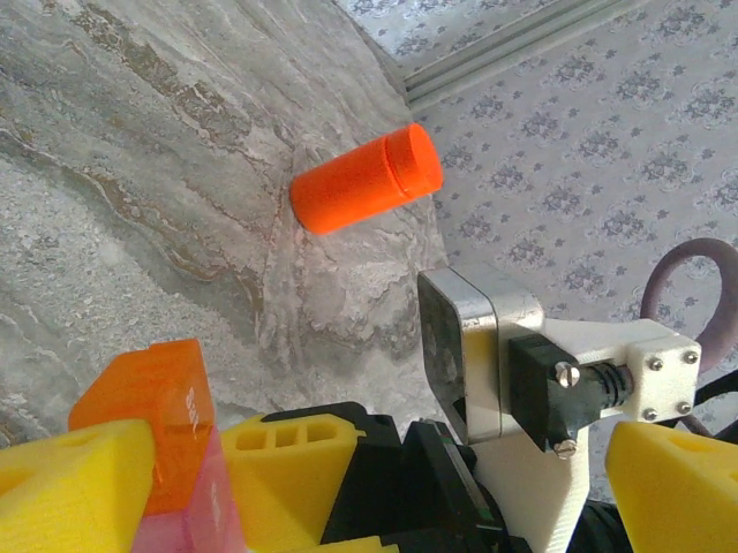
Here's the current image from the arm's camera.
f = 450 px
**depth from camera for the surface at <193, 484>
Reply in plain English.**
The surface at <193, 484> has a depth from the camera of 0.110 meters.

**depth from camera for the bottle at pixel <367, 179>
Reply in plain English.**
The bottle at pixel <367, 179> has a depth from the camera of 0.326 meters.

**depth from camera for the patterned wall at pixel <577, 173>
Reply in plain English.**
The patterned wall at pixel <577, 173> has a depth from the camera of 0.626 meters.

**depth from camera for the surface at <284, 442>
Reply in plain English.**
The surface at <284, 442> has a depth from the camera of 0.156 meters.

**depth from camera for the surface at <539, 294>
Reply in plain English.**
The surface at <539, 294> has a depth from the camera of 0.644 meters.

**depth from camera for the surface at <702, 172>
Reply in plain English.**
The surface at <702, 172> has a depth from the camera of 0.556 meters.

